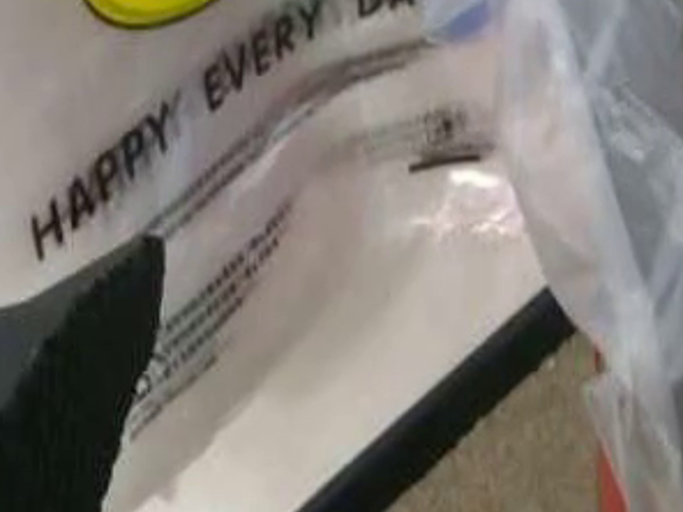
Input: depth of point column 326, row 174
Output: around 37.9 cm
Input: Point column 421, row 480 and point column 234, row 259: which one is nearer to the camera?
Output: point column 234, row 259
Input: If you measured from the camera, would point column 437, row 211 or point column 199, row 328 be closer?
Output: point column 199, row 328
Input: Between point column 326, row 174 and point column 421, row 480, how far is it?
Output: around 25.2 cm
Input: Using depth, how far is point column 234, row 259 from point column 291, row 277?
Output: around 3.4 cm
